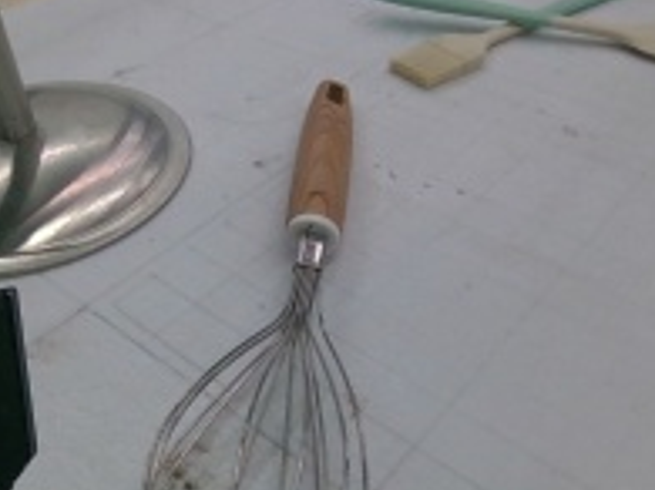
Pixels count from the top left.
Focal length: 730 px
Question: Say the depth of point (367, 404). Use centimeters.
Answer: ~22.9 centimeters.

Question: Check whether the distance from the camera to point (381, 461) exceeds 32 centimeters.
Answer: No.

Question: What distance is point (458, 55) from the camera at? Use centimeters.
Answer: ~39.0 centimeters.

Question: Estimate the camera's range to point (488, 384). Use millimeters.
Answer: ~235 millimeters.

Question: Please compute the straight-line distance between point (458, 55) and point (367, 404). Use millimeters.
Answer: ~227 millimeters.

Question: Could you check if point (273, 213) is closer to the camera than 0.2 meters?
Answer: No.

